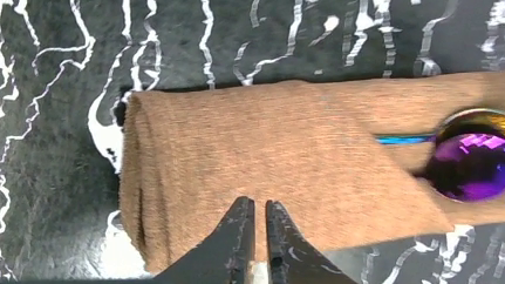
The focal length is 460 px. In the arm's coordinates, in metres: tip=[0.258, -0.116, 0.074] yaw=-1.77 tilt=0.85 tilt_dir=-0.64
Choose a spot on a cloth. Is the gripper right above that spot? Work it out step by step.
Cloth: pixel (292, 142)
Going straight down, the gripper lands at: (215, 186)
Error right in the picture ≈ 0.035 m
Error up in the picture ≈ 0.017 m
Picture right, in the arm's axes = (cos(yaw), sin(yaw)) = (cos(-1.77), sin(-1.77)) = (-0.198, -0.980)
Picture up, in the arm's axes = (-sin(yaw), cos(yaw)) = (0.980, -0.198)
Move = error right × picture right + error up × picture up = 0.035 × (-0.198, -0.980) + 0.017 × (0.980, -0.198) = (0.010, -0.038) m
Target = tip + move = (0.258, -0.116) + (0.010, -0.038) = (0.268, -0.154) m
Distance to move = √(0.010² + (-0.038)²) = 0.039 m
Lined up (within 0.02 m)? 0.039 ≥ 0.02, so no
